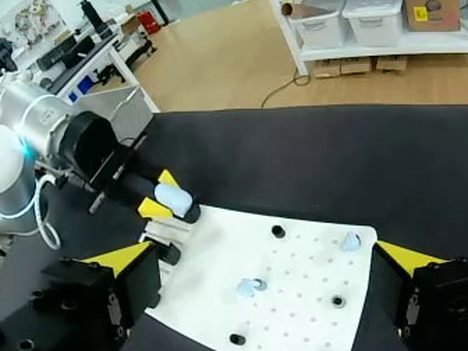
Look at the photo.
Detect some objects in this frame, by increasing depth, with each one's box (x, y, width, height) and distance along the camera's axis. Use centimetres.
1. cardboard box: [376, 56, 32, 16], 157.6 cm
2. cardboard box: [340, 57, 32, 18], 164.5 cm
3. cardboard box: [311, 60, 30, 18], 178.7 cm

